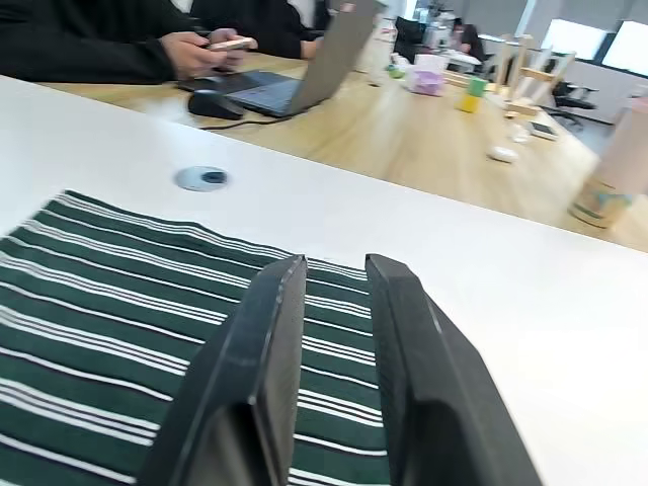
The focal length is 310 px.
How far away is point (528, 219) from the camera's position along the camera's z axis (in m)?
0.44

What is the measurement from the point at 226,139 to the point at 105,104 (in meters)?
0.20

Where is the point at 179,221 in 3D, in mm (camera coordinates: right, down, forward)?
(-135, -32, 282)

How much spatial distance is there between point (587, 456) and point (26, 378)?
1.048ft

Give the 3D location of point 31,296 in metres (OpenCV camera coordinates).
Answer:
(-0.190, 0.026, 0.197)

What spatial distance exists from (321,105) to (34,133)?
526 mm

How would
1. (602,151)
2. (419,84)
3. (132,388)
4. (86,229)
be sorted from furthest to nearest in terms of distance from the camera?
(419,84) → (602,151) → (86,229) → (132,388)

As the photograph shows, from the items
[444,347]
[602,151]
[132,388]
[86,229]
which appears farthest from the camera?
[602,151]

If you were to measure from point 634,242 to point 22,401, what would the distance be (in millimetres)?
666

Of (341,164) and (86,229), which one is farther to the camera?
(341,164)

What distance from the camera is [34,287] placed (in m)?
0.20

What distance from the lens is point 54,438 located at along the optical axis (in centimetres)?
14.2

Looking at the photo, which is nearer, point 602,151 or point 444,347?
point 444,347

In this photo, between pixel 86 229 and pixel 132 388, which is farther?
pixel 86 229

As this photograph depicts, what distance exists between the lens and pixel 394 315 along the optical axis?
66 mm

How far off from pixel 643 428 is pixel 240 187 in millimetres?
398

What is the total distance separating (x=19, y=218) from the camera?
0.25m

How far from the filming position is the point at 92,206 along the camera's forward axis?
277mm

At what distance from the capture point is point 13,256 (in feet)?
0.71

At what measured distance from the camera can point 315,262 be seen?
27.1 cm

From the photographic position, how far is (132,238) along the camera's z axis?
253mm

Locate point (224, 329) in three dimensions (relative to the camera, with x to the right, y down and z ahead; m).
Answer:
(-0.021, 0.015, 0.064)
